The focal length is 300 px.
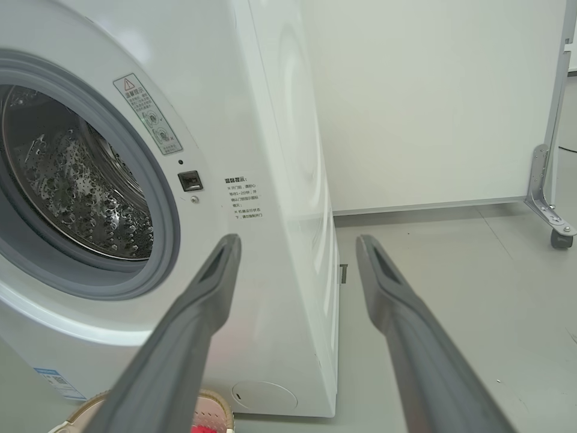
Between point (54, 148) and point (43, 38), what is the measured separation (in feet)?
1.431

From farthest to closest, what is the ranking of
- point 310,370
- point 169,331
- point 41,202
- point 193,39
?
point 41,202
point 310,370
point 193,39
point 169,331

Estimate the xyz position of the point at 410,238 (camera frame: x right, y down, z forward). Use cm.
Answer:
(36.8, 6.5, 89.8)

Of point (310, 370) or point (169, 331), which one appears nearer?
point (169, 331)

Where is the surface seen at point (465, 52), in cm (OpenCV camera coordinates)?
(41.0, -38.2, 70.5)

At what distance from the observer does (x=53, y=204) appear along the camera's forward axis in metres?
0.567

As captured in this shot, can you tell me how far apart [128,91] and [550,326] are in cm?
79.2

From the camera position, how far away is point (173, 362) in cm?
6.0

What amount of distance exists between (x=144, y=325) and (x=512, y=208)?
1.058 m

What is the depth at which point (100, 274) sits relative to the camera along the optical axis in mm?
435

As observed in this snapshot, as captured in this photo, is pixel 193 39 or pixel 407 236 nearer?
pixel 193 39

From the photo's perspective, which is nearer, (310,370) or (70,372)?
(310,370)

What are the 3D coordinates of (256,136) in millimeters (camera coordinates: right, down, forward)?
(-29, -68, 255)

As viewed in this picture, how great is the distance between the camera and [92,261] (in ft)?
1.524

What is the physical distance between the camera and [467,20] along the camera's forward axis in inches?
26.60

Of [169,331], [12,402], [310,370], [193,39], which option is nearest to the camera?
[169,331]

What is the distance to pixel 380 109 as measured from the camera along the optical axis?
2.591 feet

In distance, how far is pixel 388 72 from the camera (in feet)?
2.453

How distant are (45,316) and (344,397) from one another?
0.524 meters

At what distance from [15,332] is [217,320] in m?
0.613

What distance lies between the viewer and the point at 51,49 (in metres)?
0.260

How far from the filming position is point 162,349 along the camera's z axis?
62 millimetres

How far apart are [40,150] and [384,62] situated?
2.523ft
